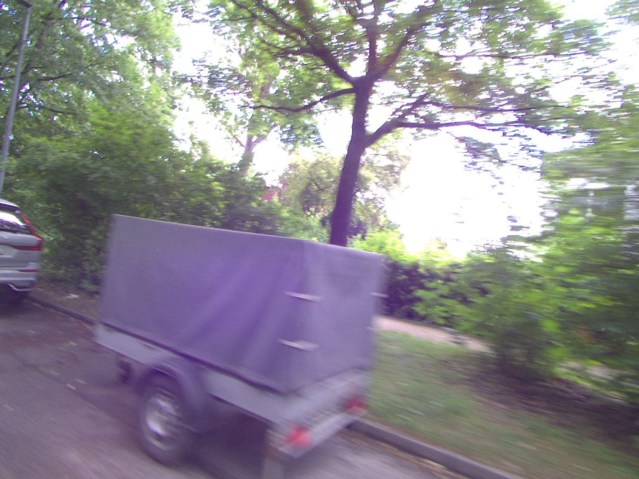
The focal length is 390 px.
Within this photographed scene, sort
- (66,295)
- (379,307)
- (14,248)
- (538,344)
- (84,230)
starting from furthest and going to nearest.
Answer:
(84,230) > (66,295) > (14,248) > (538,344) > (379,307)

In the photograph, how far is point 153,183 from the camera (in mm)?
7493

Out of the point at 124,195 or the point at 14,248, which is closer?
the point at 14,248

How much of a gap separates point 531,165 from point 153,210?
284 inches

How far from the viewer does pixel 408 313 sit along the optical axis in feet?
36.0

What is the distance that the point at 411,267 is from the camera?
11009 millimetres

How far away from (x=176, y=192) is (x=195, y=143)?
13.2 ft

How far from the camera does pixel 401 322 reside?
9.80m

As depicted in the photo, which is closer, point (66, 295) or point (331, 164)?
point (66, 295)

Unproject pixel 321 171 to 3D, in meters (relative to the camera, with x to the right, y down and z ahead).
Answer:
(0.09, -2.79, 17.02)

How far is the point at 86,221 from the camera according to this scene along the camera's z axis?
8381 millimetres

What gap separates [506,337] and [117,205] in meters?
6.88

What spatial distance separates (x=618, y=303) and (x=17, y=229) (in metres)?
7.70

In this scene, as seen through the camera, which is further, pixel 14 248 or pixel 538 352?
pixel 14 248

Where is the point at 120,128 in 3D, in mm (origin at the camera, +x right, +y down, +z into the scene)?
(-3601, -1932, 7281)

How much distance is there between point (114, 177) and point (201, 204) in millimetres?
1578

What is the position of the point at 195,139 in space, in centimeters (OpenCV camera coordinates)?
(-369, -289, 1200)

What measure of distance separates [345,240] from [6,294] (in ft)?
18.3

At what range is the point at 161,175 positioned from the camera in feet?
26.6

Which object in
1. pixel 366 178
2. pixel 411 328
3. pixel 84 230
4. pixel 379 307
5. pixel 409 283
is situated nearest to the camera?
pixel 379 307

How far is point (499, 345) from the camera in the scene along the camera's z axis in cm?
540

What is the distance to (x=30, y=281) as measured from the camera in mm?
5951

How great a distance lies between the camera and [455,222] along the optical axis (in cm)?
604
